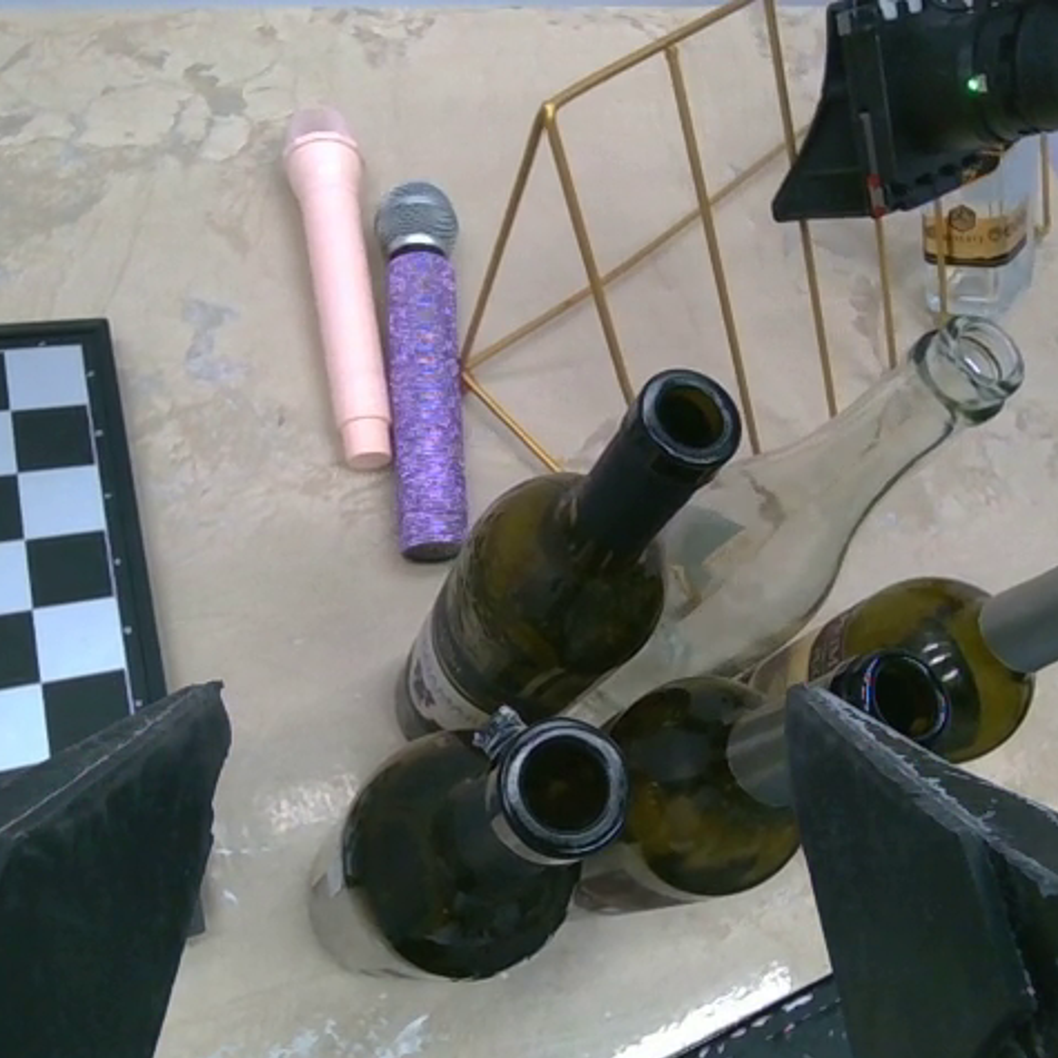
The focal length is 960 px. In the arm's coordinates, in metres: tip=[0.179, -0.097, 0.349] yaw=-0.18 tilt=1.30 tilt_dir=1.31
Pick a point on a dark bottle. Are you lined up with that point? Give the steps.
Dark bottle: pixel (709, 840)
Spot straight below the gripper: (386, 836)
Gap right in the picture: about 0.104 m
Gap up in the picture: about 0.005 m
Picture right, in the arm's axes = (cos(yaw), sin(yaw)) = (cos(-0.18), sin(-0.18)) = (0.984, -0.179)
Picture up, in the arm's axes = (-sin(yaw), cos(yaw)) = (0.179, 0.984)
Move = gap right * picture right + gap up * picture up = 0.104 * (0.984, -0.179) + 0.005 * (0.179, 0.984) = (0.103, -0.014) m
Goal = tip + move = (0.179, -0.097) + (0.103, -0.014) = (0.282, -0.111) m
Length of the move = sqrt(0.103^2 + (-0.014)^2) = 0.104 m
Lined up (within 0.02 m)? 0.104 >= 0.02, so no
